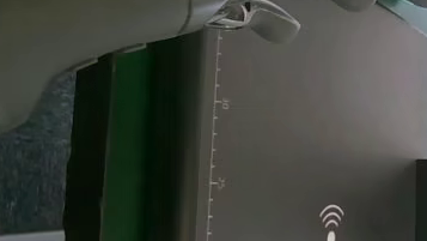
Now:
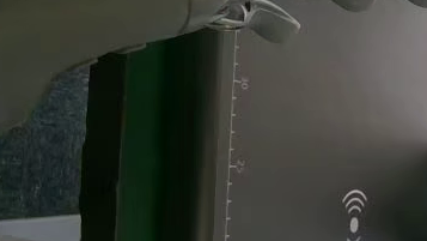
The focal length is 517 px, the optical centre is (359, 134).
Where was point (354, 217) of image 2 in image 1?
[331, 231]
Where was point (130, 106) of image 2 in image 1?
[115, 125]
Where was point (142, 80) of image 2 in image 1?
[127, 101]
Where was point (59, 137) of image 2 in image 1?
[35, 153]
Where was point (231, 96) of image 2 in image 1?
[212, 116]
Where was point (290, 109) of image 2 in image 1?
[269, 128]
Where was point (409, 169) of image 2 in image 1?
[385, 184]
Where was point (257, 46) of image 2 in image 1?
[238, 68]
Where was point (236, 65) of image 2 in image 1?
[217, 86]
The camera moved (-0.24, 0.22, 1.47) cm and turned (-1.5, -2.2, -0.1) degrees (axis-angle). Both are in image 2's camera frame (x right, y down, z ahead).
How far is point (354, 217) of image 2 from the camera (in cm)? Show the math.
Same point in image 1: (331, 231)
Lens distortion: small
Corrected for the turn = (331, 231) rotated by (1.5, 2.2, 0.1) degrees = (351, 217)
Disparity in x = 351 - 354 = -3 px, too small to triangulate
Depth: about 36.3 cm
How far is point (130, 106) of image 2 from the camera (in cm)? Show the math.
Same point in image 1: (115, 125)
Lens distortion: small
Corrected for the turn = (115, 125) rotated by (1.5, 2.2, 0.1) degrees = (139, 111)
Disparity in x = 139 - 130 = 9 px, too small to triangulate
Depth: about 24.9 cm
